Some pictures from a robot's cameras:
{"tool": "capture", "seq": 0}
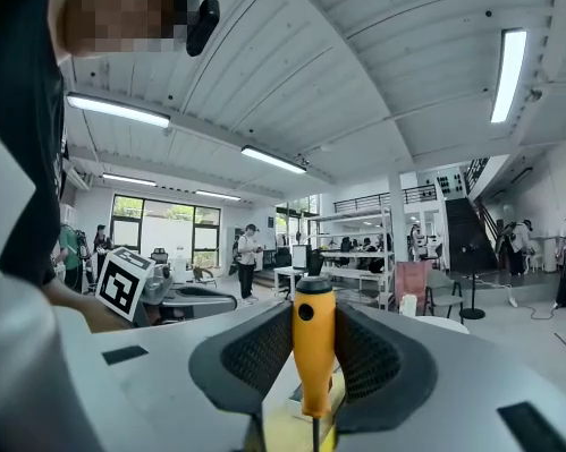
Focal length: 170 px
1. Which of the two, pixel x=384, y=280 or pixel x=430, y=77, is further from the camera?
pixel x=384, y=280
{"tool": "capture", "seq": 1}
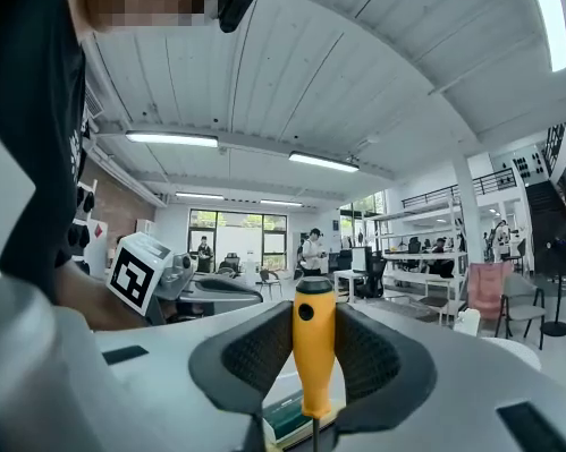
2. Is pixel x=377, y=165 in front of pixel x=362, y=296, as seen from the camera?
no
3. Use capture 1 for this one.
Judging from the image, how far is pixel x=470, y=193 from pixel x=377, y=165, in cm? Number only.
187
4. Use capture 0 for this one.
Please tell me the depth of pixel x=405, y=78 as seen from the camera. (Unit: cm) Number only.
114
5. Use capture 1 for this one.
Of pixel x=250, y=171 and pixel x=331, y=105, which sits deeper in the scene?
pixel x=250, y=171
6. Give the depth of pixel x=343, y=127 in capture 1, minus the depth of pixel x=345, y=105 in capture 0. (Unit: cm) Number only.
41
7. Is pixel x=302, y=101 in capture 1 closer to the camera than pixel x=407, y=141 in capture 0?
yes
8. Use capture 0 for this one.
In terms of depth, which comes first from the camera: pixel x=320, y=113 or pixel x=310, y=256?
pixel x=320, y=113
